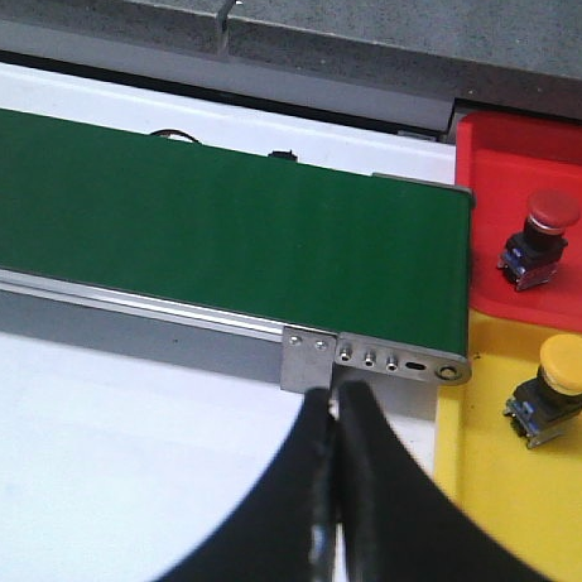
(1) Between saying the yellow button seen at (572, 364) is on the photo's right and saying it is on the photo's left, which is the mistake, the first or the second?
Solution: the second
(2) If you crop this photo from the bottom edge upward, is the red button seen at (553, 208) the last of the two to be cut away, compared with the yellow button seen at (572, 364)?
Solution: yes
